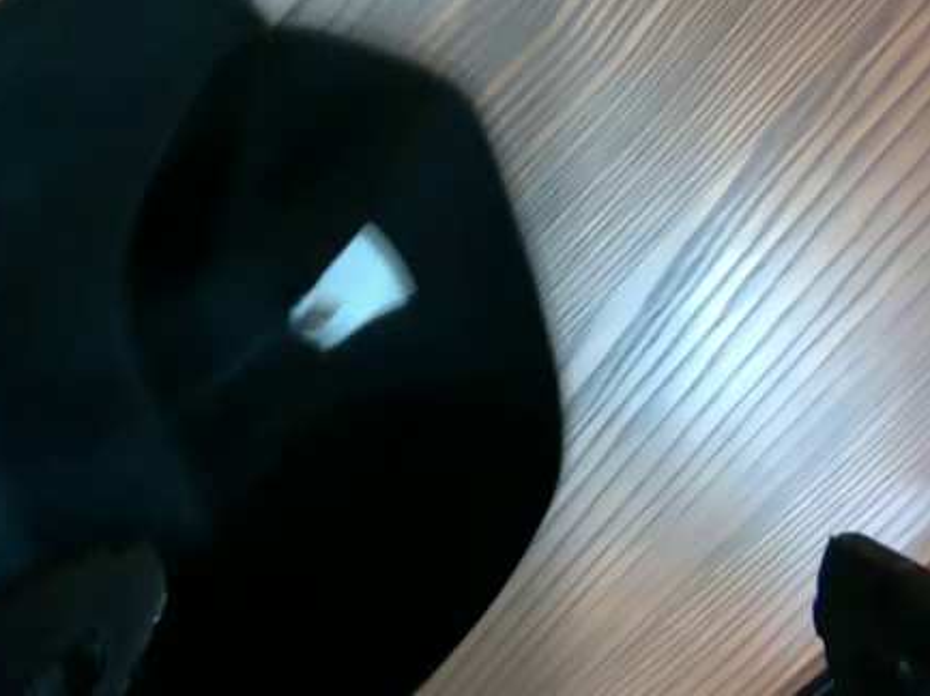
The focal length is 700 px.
Centering the claw on the dark fabric @ x=93, y=183 means moving it 106 mm left and 21 mm up.
Moving straight along its axis, the tool tip reaches the level of the dark fabric @ x=93, y=183 after 112 mm.
